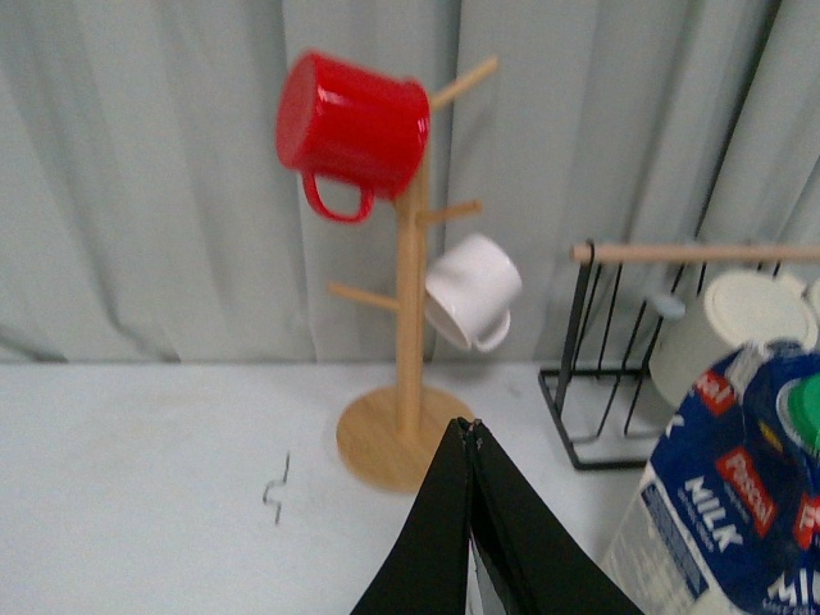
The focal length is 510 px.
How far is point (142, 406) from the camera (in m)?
0.489
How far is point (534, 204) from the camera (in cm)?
42.7
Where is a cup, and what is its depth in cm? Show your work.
Pixel: (351, 124)
Endpoints: (277, 122), (418, 164)
Size in the image = √((418 − 277)² + (164 − 122)²) = 147 px
Actual size ≈ 8.4 cm
Distance = focal length × actual size ÷ size in the image = 510 × 8.4 ÷ 147 = 29.1 cm
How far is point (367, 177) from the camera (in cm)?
29.2
